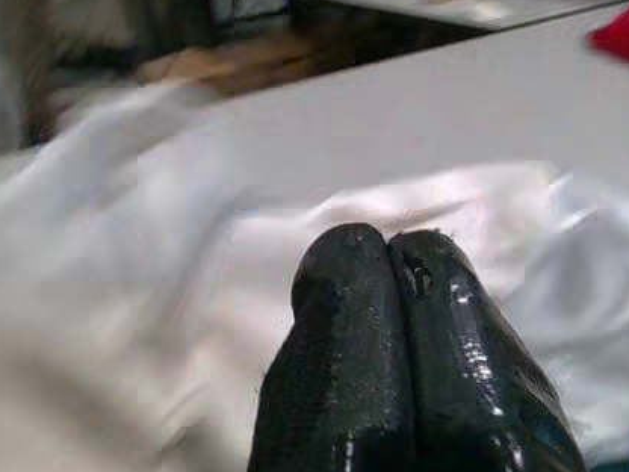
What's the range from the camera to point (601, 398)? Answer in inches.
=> 8.4
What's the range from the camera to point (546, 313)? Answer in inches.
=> 8.5
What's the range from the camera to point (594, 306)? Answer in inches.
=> 8.3
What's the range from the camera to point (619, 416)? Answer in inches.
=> 8.3
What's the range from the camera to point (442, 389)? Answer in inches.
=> 2.4
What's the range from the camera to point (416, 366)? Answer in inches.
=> 2.6
